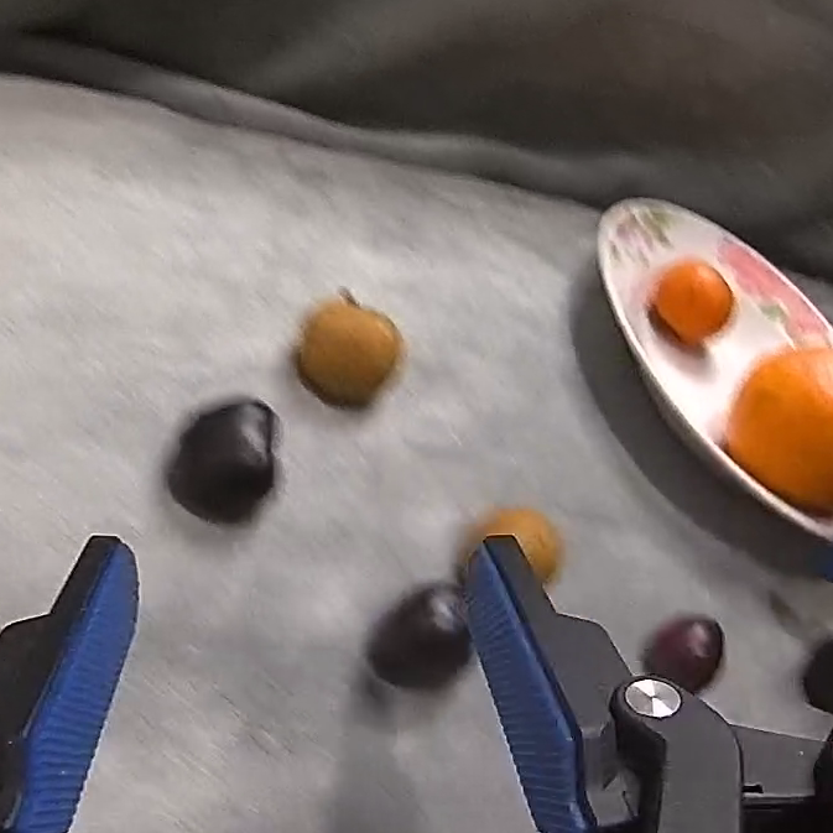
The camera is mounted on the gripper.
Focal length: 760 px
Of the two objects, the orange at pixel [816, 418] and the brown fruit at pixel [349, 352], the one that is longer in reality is the orange.
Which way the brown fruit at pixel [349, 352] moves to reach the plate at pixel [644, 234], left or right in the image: right.
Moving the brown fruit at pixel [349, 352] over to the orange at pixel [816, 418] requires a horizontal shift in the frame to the right.
